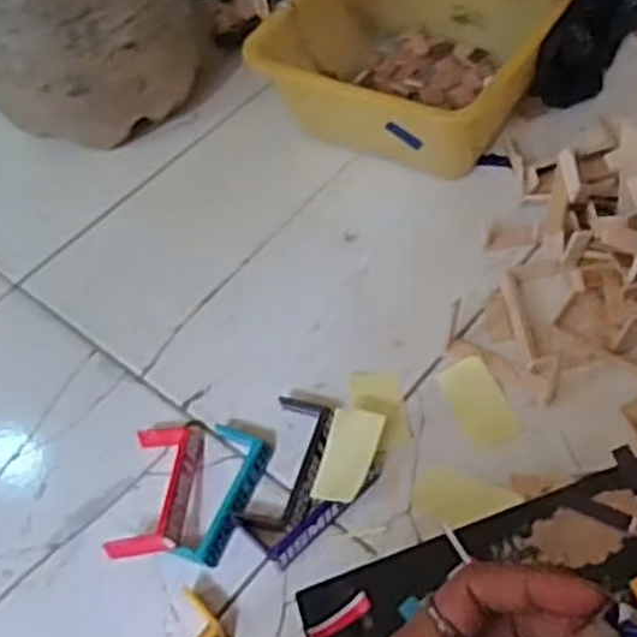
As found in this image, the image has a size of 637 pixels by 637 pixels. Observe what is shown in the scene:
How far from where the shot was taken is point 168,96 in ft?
3.079

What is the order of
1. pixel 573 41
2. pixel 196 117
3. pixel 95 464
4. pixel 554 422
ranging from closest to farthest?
pixel 554 422 → pixel 95 464 → pixel 573 41 → pixel 196 117

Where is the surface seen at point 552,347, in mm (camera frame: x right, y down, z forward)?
(201, 25, 731)

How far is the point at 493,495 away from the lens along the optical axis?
0.687 meters

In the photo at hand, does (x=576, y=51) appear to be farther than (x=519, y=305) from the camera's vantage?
Yes

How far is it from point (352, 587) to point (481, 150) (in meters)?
0.495

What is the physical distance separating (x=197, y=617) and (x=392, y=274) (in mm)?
336

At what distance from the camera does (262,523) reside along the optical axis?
695 millimetres

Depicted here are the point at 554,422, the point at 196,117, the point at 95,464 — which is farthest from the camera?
the point at 196,117

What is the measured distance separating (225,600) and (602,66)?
656mm

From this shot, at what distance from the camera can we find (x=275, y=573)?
674 mm

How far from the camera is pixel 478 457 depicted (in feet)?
2.313

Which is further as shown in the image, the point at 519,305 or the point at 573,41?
the point at 573,41

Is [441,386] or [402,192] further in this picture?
[402,192]

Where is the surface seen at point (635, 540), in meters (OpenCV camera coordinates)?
(0.188, 0.132, 0.506)

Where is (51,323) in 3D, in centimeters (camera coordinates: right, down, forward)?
(-24.7, 0.3, 86.9)

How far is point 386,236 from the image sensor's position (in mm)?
849

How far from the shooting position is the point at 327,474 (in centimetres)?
70.0

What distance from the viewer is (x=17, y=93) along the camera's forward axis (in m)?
0.910

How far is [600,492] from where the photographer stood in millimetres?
528

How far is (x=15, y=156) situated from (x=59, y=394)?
1.036ft

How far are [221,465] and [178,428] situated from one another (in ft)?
0.167

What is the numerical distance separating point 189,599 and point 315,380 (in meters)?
0.202
